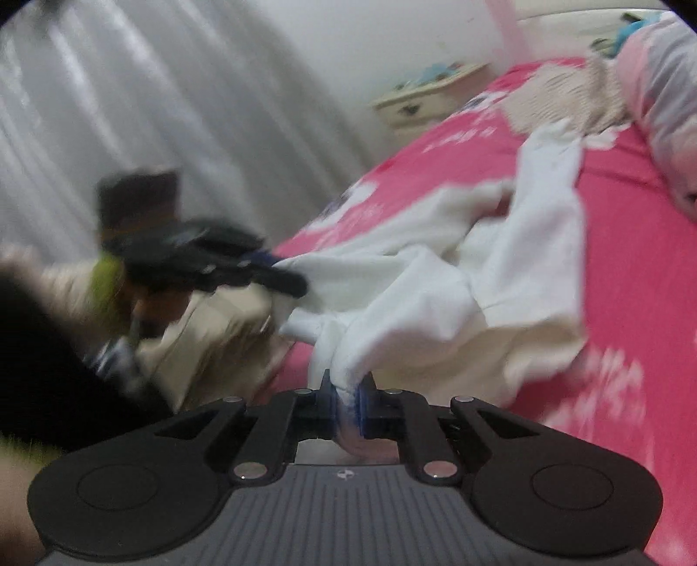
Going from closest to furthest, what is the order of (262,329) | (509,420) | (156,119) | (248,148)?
(509,420) → (262,329) → (156,119) → (248,148)

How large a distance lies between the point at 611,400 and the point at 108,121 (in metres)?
1.641

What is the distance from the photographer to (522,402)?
0.227 m

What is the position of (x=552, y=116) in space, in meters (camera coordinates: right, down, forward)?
(0.412, -0.373, 0.482)

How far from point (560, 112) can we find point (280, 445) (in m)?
0.723

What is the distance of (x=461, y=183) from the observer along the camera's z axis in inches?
20.81

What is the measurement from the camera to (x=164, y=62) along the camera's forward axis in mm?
958

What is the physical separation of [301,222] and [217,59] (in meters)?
0.914

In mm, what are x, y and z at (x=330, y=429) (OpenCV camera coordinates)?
(-5, 38, 92)

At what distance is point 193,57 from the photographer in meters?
1.018

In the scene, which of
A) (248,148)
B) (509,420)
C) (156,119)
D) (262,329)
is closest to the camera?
(509,420)

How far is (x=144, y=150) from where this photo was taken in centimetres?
106.0

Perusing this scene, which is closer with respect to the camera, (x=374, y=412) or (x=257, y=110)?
(x=374, y=412)

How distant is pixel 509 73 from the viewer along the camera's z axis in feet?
2.965

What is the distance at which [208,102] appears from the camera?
1135 mm

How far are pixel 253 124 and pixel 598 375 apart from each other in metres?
1.500

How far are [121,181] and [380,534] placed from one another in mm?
324

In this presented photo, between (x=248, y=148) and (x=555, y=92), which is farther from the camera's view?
(x=248, y=148)

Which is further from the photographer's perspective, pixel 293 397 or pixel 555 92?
pixel 555 92

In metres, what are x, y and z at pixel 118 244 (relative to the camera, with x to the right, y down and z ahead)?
(-0.214, -0.054, 0.247)

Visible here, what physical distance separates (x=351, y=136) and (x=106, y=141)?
117.5cm

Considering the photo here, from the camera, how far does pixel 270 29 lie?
1.134m

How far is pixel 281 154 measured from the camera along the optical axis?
1.371 meters
